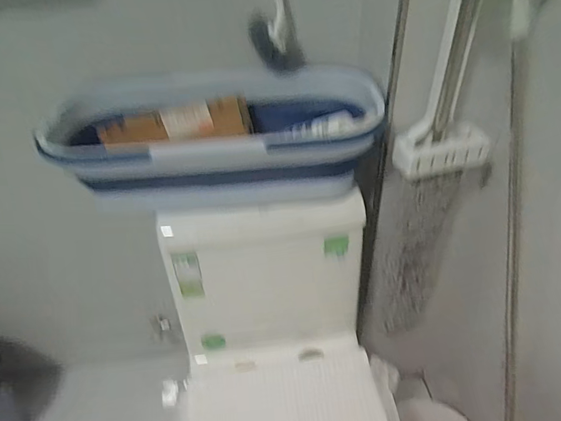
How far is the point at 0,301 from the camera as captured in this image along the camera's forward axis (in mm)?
1242

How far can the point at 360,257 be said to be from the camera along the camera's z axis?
79.6 centimetres

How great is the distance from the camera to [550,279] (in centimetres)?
67.8

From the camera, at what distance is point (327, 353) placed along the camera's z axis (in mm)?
874

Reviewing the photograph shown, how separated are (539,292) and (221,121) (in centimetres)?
59.6

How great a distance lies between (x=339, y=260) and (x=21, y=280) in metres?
1.056

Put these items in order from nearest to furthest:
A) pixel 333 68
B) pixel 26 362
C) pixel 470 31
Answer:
pixel 470 31 < pixel 333 68 < pixel 26 362

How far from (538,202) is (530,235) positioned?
6.0 cm

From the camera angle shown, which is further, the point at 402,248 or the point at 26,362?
the point at 26,362

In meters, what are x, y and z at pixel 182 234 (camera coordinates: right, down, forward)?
(-0.169, 0.042, 0.725)

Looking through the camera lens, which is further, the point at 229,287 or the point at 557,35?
the point at 229,287

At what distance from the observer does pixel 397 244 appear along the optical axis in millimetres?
783

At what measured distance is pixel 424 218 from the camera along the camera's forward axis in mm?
753

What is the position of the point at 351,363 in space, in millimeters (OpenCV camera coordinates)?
(140, 303, 832)

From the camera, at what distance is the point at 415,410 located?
1.082m

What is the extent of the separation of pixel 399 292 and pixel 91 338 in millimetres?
1176

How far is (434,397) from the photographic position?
3.547 ft

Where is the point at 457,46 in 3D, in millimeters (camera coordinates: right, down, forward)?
(246, -228, 585)

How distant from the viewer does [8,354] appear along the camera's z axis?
1266 millimetres

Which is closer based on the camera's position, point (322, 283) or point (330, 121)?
point (330, 121)

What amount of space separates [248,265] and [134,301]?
1.097m

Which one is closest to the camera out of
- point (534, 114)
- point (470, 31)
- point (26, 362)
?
point (470, 31)

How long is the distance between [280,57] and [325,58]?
101 millimetres
